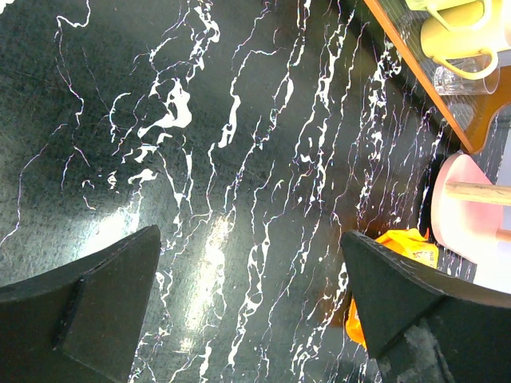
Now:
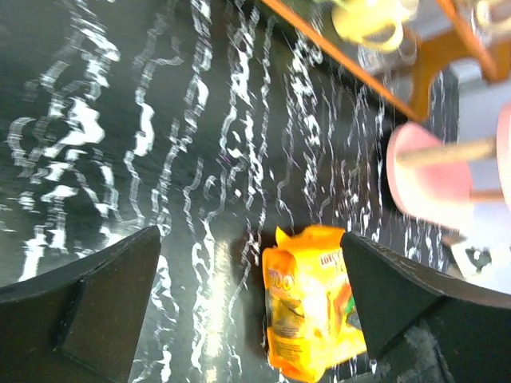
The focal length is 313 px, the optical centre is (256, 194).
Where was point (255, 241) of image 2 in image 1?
[305, 250]
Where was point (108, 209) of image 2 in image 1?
[184, 200]
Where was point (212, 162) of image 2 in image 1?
[285, 165]
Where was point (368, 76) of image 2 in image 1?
[438, 97]
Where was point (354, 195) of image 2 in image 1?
[398, 217]
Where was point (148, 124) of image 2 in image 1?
[234, 115]
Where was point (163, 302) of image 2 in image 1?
[214, 299]
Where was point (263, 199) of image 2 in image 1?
[321, 209]
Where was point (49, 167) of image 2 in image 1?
[140, 148]
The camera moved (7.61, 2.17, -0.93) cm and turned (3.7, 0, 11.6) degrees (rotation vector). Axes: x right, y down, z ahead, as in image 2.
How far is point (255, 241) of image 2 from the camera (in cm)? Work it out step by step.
Same point in image 1: (305, 250)
Lens distortion: small
Without the rotation = (305, 250) rotated by (-3.7, 0, -11.6) degrees = (318, 260)
Shift in x = 318 − 255 = 63 px
Pixels from centre = 318 − 256 = 62 px
Depth = (focal length × move right − pixels from centre × move ahead) / shift = (313 × 7.61 − 62 × (-0.93)) / 63 = (2381.93 − (-57.66)) / 63 = 2439.59 / 63 = 38.7 cm
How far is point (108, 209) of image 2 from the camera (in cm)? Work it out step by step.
Same point in image 1: (184, 200)
Lens distortion: small
Without the rotation = (184, 200) rotated by (-3.7, 0, -11.6) degrees = (188, 235)
Shift in x = 188 − 108 = 80 px
Pixels from centre = 188 − 256 = -68 px
Depth = (focal length × move right − pixels from centre × move ahead) / shift = (313 × 7.61 − (-68) × (-0.93)) / 80 = (2381.93 − 63.24) / 80 = 2318.69 / 80 = 29.0 cm
